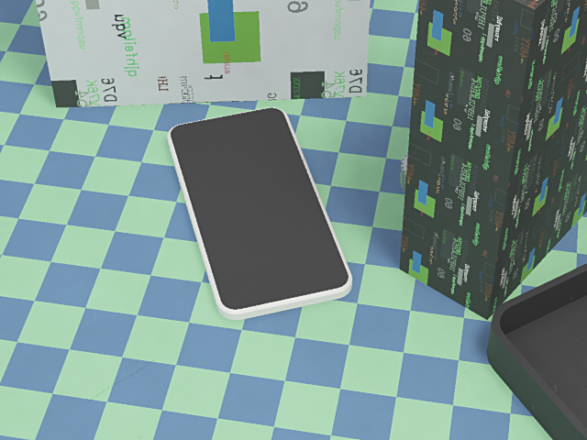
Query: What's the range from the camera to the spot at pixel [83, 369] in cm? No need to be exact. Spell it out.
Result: Sixty-nine centimetres
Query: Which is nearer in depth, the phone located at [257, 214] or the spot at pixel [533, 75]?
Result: The spot at pixel [533, 75]
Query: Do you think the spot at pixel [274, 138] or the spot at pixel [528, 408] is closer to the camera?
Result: The spot at pixel [528, 408]
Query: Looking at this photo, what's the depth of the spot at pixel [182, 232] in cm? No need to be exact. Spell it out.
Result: Seventy-six centimetres
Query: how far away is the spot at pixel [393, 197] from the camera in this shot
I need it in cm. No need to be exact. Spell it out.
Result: Seventy-eight centimetres
